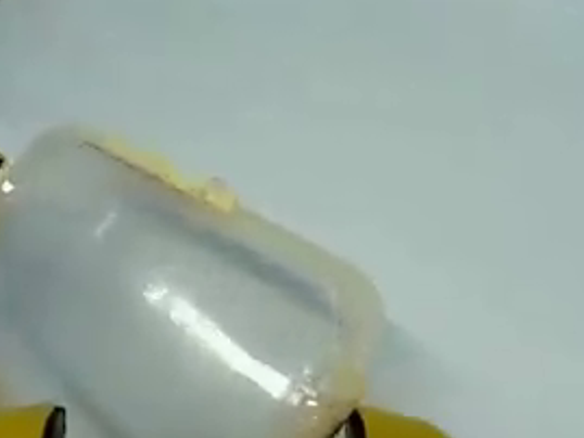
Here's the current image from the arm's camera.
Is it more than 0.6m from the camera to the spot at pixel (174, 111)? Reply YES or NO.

NO.

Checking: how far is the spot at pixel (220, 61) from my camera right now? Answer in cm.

~28.4cm.

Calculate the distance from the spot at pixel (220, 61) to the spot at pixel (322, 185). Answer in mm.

~123mm.

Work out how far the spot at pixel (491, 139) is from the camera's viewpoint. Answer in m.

~0.208m.

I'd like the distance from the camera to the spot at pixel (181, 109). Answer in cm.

~27.2cm.

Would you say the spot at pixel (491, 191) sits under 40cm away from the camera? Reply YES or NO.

YES.

